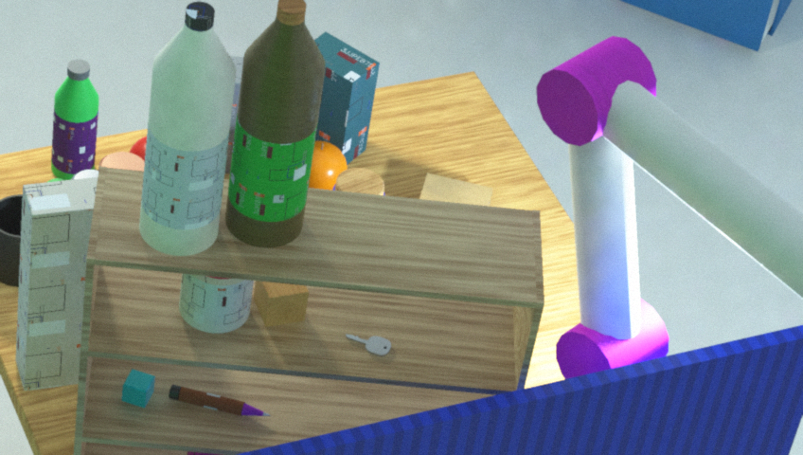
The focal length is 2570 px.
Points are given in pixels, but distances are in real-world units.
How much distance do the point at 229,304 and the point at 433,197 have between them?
0.699 metres

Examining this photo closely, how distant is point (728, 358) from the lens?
3.009m

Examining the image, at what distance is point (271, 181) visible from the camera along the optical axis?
279.5 centimetres

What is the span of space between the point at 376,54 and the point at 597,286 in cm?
195.4

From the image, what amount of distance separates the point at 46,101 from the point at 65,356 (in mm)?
1588

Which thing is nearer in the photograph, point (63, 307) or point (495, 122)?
point (63, 307)

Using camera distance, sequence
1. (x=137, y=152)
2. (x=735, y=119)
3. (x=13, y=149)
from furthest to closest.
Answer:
(x=735, y=119), (x=13, y=149), (x=137, y=152)

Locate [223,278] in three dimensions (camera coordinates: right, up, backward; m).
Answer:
(-0.200, -0.057, -2.896)

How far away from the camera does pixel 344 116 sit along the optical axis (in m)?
3.576

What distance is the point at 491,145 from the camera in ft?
12.227

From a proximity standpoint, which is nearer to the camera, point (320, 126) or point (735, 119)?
point (320, 126)

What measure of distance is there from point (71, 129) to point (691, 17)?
198.2 cm

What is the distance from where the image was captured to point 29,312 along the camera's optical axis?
3162 mm

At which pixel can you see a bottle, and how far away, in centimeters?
(75, 122), 347.8 centimeters

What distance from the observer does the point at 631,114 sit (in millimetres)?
2938

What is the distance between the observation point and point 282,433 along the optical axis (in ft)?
10.026

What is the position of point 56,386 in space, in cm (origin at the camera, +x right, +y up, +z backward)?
(-44.0, -20.2, -326.9)

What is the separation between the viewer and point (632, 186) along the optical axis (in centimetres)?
305.3
